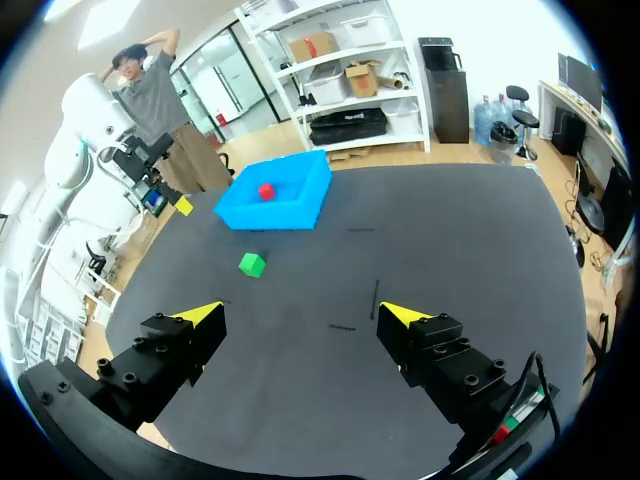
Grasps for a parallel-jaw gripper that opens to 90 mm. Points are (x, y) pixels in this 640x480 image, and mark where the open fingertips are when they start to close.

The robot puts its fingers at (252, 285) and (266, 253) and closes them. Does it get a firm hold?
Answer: Yes

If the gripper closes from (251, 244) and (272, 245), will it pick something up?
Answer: No

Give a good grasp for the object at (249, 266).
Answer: [[247, 280], [261, 255]]

